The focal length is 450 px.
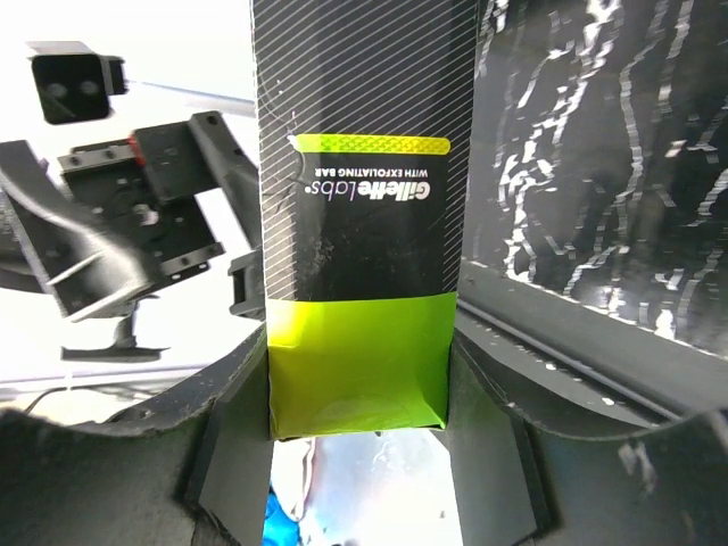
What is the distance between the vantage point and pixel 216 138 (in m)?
0.298

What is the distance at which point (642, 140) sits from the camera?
230 mm

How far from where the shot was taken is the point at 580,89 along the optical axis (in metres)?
0.265

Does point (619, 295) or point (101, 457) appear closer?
point (101, 457)

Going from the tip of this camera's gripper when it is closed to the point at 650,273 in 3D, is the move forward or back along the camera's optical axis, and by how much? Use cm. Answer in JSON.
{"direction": "forward", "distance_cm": 7.7}

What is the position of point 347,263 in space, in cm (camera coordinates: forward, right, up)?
(11.1, -0.5, 0.4)

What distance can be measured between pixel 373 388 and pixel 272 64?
0.083 meters

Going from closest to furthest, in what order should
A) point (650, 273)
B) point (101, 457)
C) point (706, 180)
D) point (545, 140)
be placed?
point (101, 457), point (706, 180), point (650, 273), point (545, 140)

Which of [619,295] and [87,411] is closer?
[87,411]

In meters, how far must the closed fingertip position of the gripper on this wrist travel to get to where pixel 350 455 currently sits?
0.485

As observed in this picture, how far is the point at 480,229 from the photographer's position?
350mm

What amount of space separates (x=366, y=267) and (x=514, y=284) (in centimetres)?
23.3

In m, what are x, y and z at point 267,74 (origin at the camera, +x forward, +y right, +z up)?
(0.099, -0.022, 0.045)

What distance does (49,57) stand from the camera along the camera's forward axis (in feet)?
0.812

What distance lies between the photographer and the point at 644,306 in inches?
9.00

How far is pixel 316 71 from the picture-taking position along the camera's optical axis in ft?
0.329

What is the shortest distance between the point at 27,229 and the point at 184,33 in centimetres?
57.4

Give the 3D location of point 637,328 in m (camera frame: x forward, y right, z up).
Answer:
(0.234, 0.142, -0.027)

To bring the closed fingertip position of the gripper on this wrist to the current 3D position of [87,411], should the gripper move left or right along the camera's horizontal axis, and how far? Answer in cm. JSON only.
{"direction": "left", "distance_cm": 4.6}

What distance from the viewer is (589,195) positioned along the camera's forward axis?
0.849ft

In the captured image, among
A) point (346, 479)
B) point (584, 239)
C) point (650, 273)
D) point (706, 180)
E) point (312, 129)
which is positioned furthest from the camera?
point (346, 479)

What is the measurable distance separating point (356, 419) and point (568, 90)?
0.251 m

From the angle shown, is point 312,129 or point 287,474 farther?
point 287,474

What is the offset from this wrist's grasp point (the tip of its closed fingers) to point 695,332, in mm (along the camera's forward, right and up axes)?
(57, 155, -6)

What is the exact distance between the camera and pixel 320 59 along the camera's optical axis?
0.100 meters

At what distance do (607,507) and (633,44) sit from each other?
256 mm

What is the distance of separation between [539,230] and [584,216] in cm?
3.5
